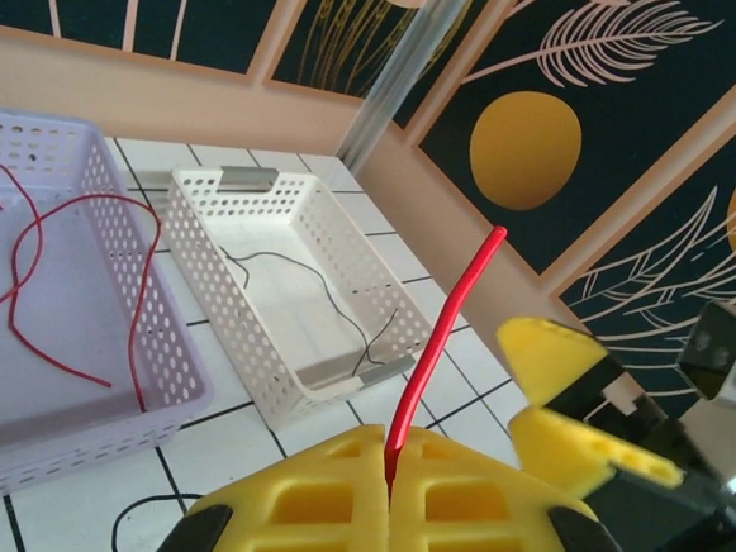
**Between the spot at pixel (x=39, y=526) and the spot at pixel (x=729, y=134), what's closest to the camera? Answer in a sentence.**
The spot at pixel (x=39, y=526) is nearer the lens.

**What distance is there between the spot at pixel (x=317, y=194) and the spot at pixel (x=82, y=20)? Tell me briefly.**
Roughly 31.7 cm in a straight line.

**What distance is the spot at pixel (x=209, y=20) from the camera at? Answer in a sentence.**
It's roughly 60.6 cm from the lens.

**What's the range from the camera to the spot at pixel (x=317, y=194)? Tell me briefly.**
About 66.9 cm.

